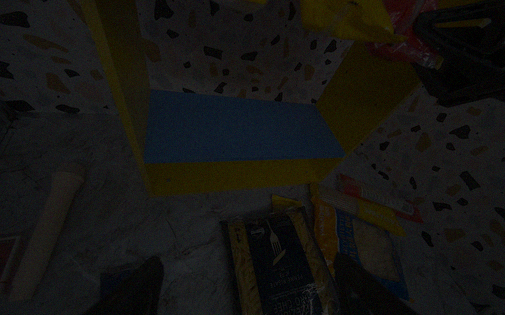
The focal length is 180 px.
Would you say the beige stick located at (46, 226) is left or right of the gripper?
left
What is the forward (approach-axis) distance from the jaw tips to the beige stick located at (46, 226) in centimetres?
18.4
